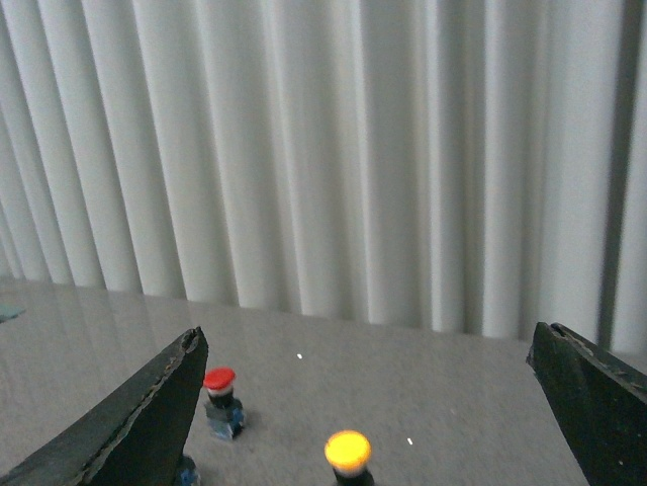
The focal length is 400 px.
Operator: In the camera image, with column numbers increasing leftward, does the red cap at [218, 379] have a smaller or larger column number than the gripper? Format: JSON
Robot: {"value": "larger"}
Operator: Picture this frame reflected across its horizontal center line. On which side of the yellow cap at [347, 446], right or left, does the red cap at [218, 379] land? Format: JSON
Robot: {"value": "left"}
